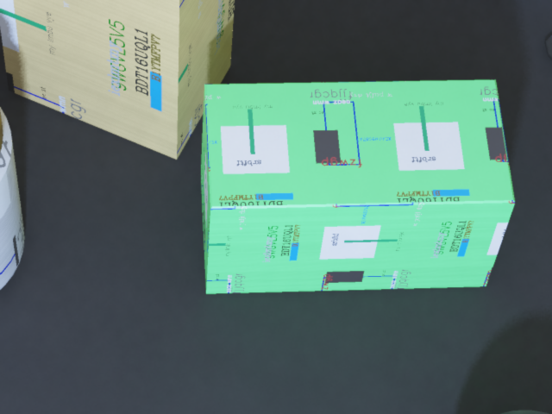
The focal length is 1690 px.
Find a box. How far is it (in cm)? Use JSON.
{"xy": [353, 185], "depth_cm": 72.8}
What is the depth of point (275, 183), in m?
0.726
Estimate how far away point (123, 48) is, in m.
0.762
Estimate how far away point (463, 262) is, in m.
0.773
